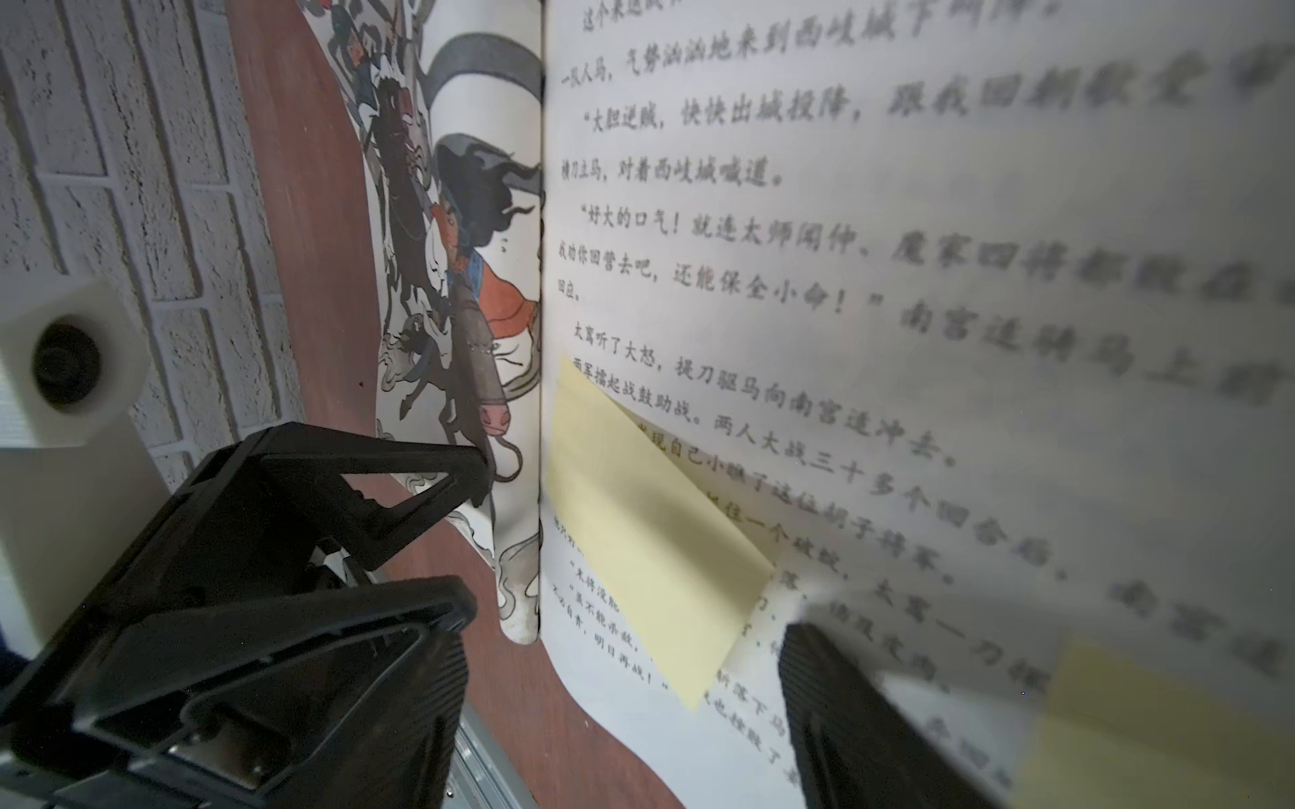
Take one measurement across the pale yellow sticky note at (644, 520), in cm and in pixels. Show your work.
Actual size ≈ 7.8 cm
Opposite edges: (556, 398), (733, 642)
Size in the image = sqrt((733 - 556)^2 + (642 - 398)^2) = 301 px
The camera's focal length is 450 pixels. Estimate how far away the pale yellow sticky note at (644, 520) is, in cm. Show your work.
Depth = focal length * actual size / size in the image = 450 * 7.8 / 301 = 11.7 cm
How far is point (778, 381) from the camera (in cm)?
8.7
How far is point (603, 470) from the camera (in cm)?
12.7
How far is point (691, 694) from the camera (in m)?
0.122
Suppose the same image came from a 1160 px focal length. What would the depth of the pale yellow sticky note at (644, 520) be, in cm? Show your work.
Depth = focal length * actual size / size in the image = 1160 * 7.8 / 301 = 30.1 cm
